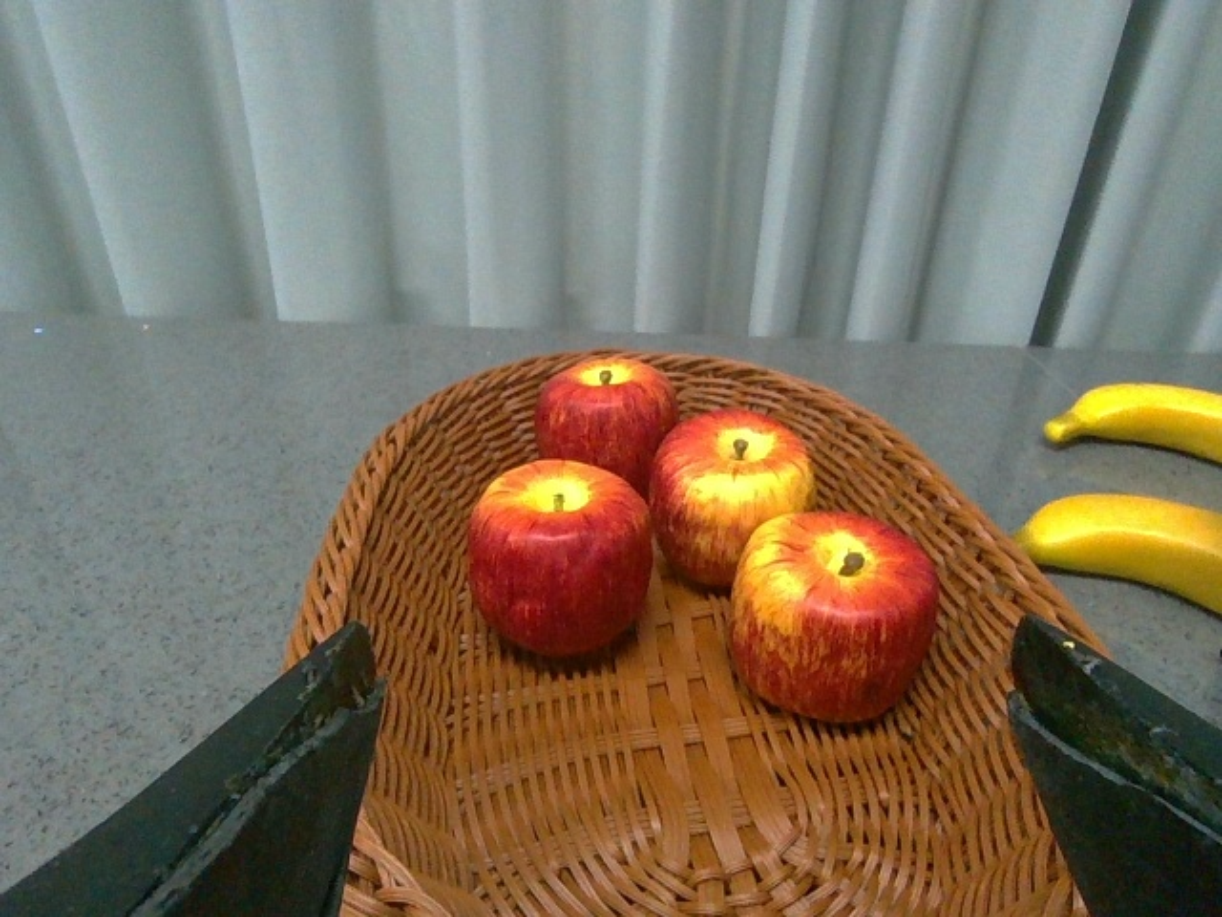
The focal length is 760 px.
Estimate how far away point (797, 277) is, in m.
0.642
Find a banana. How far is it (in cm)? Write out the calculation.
Location: (1142, 539)
Opposite edges: (1118, 576), (1140, 497)
Size in pixels = sqrt((1140 - 1118)^2 + (576 - 497)^2) = 82 px
True size ≈ 4.0 cm
Depth = focal length * true size / size in pixels = 760 * 4.0 / 82 = 37.1 cm
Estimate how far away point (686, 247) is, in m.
0.636
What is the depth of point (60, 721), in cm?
27.6
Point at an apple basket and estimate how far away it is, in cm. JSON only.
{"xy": [621, 782], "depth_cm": 24.7}
